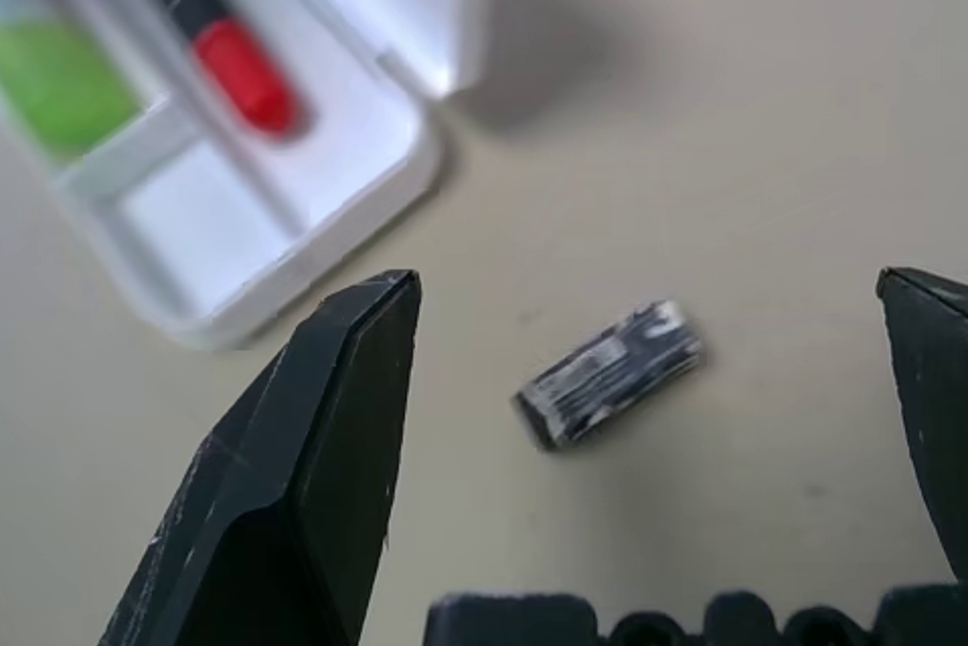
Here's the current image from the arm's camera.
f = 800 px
- the stubby dark grey cylinder at (610, 373) breadth (centimeters): 1.7
- approx. length of the stubby dark grey cylinder at (610, 373) (centimeters): 4.3
- lens-to-stubby dark grey cylinder at (610, 373) distance (centimeters): 17.7
